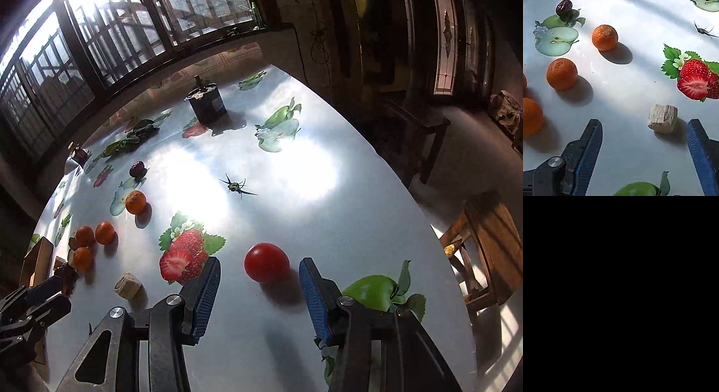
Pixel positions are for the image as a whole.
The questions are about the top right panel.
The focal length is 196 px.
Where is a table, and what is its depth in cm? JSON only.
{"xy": [633, 61], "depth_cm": 22.7}
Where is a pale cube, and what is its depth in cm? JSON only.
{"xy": [662, 118], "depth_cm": 16.3}
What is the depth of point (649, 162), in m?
0.16
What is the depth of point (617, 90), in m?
0.20
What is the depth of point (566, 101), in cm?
18.7
